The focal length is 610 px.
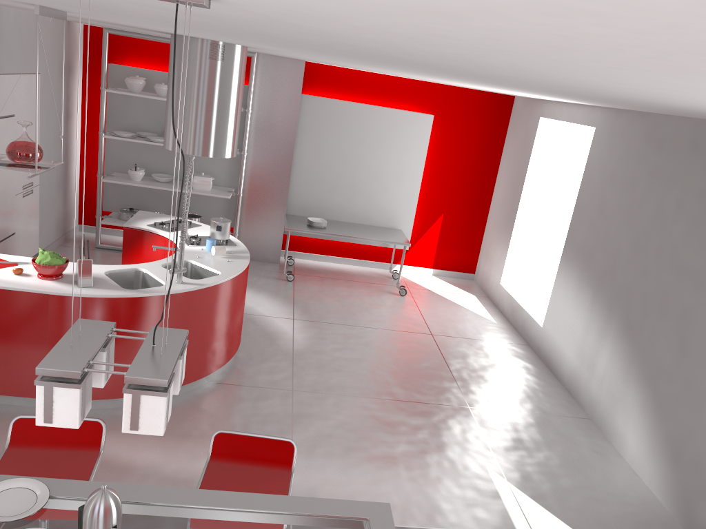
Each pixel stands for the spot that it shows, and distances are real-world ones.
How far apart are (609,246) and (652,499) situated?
211cm

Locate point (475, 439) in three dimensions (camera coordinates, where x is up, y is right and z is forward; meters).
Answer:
(-1.35, 0.94, 4.70)

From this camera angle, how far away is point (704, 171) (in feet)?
14.0

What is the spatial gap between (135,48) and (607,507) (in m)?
7.02

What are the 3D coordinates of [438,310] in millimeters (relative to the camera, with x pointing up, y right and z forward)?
(-560, 1032, 7352)

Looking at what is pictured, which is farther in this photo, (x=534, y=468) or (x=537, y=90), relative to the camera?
(x=534, y=468)

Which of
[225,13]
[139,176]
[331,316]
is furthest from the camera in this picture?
[139,176]

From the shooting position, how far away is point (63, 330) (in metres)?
4.03

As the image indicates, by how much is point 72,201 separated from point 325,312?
145 inches

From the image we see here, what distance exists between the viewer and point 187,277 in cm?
501

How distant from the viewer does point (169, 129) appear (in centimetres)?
524

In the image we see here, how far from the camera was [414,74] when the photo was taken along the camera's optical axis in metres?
5.20

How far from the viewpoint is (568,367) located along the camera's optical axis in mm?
5822

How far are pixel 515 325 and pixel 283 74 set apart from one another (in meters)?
4.09

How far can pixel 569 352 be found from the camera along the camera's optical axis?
5.83 m

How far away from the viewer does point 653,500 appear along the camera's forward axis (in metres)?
4.31

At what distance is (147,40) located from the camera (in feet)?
24.6

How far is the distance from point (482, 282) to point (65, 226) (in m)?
5.49

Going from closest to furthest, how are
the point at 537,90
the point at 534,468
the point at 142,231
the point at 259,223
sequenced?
the point at 537,90 → the point at 534,468 → the point at 142,231 → the point at 259,223

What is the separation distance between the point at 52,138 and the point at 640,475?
6.67 meters

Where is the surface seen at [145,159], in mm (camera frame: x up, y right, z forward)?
(1312, -2594, 7629)

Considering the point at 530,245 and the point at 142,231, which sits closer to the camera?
the point at 142,231

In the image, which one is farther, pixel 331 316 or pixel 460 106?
pixel 460 106
